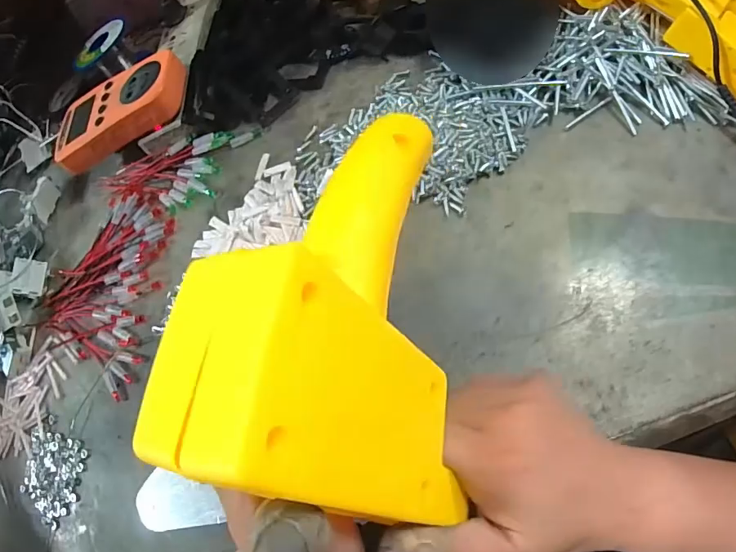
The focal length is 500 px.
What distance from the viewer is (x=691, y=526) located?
0.182m

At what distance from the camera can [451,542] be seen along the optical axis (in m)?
0.163

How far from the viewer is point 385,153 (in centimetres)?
18.6

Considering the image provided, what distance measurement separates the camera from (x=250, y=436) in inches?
3.97

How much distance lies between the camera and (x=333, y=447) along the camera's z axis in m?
0.133

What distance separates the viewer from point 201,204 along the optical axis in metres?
0.381

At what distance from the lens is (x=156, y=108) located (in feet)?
1.177

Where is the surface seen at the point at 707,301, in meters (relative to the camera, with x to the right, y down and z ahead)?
(0.228, 0.010, 0.285)

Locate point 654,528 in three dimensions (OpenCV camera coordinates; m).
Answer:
(0.130, 0.117, 0.184)

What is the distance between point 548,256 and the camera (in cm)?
31.5

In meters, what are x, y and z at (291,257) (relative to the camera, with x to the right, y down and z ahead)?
(-0.018, -0.005, 0.118)

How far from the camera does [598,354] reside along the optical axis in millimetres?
287
